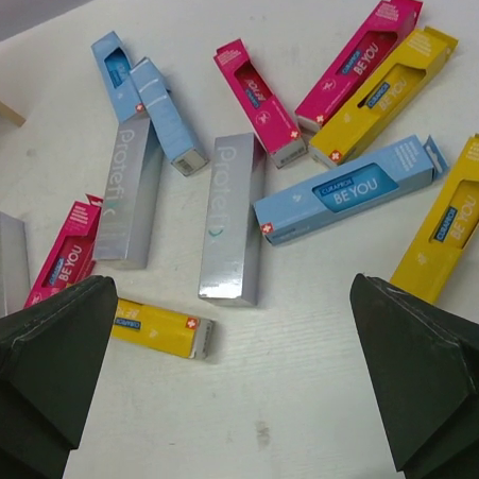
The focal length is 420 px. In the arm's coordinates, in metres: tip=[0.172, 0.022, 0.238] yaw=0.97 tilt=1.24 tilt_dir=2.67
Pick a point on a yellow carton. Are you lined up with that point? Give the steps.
Yellow carton: at (429, 261)
Spot straight below the gripper: (324, 334)
Offset right in the picture ~ 0.090 m
Offset up in the picture ~ 0.048 m
Picture right, in the arm's axes = (cos(yaw), sin(yaw)) = (cos(0.97), sin(0.97)) = (0.565, 0.825)
Picture up, in the arm's axes = (-sin(yaw), cos(yaw)) = (-0.825, 0.565)
Move = offset right * picture right + offset up * picture up = 0.090 * (0.565, 0.825) + 0.048 * (-0.825, 0.565) = (0.011, 0.101) m
New position = tip + move = (0.172, 0.022) + (0.011, 0.101) = (0.183, 0.123) m
Length of the move = sqrt(0.011**2 + 0.101**2) = 0.102 m
Lined up (within 0.02 m)? 0.102 >= 0.02, so no
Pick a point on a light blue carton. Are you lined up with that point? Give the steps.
Light blue carton: at (387, 173)
Spot straight below the gripper: (324, 334)
Offset right in the picture ~ 0.067 m
Offset up in the picture ~ 0.132 m
Picture right, in the arm's axes = (cos(yaw), sin(yaw)) = (cos(0.97), sin(0.97)) = (0.565, 0.825)
Picture up, in the arm's axes = (-sin(yaw), cos(yaw)) = (-0.825, 0.565)
Move = offset right * picture right + offset up * picture up = 0.067 * (0.565, 0.825) + 0.132 * (-0.825, 0.565) = (-0.071, 0.130) m
New position = tip + move = (0.172, 0.022) + (-0.071, 0.130) = (0.101, 0.152) m
Length of the move = sqrt((-0.071)**2 + 0.130**2) = 0.148 m
Lined up (within 0.02 m)? 0.148 >= 0.02, so no
